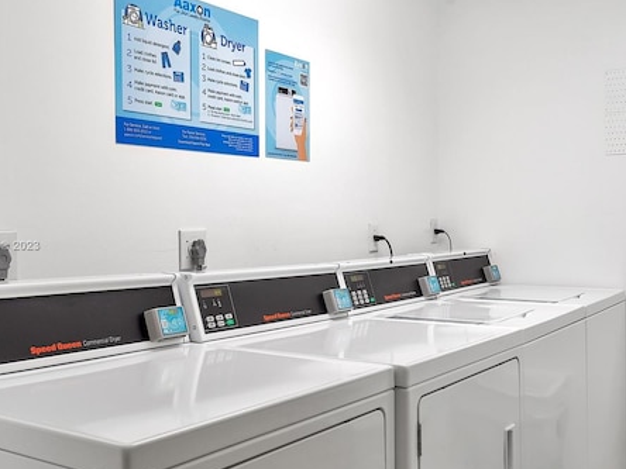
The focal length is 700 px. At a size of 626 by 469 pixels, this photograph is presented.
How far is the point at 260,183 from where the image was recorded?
8.47ft

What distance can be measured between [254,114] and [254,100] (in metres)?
0.05

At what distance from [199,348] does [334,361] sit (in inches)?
15.2

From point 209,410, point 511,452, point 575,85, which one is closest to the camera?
point 209,410

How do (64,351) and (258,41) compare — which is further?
(258,41)

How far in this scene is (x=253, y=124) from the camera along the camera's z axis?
256cm

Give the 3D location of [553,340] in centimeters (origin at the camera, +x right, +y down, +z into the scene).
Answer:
(78, 34, 227)

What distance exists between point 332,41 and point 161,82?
101 cm

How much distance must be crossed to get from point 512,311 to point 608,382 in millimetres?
844

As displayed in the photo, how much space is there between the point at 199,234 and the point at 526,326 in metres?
1.07

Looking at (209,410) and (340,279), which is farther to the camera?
(340,279)

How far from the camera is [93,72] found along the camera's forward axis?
2012 millimetres

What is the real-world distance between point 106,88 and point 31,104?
251mm

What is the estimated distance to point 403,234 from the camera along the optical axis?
11.2 ft

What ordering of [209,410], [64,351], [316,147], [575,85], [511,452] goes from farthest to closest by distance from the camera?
[575,85] → [316,147] → [511,452] → [64,351] → [209,410]

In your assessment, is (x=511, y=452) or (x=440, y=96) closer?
(x=511, y=452)

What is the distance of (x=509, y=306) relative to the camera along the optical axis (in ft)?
8.47

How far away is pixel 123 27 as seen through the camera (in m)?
2.09

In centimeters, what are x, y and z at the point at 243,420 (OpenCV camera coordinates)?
(-11, 29, 108)

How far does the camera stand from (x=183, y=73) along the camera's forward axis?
2.27 meters

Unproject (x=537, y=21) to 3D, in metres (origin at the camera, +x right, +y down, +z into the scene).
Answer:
(1.11, -1.05, 3.48)

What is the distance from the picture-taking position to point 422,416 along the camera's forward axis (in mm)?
1517

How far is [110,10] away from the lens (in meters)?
2.06
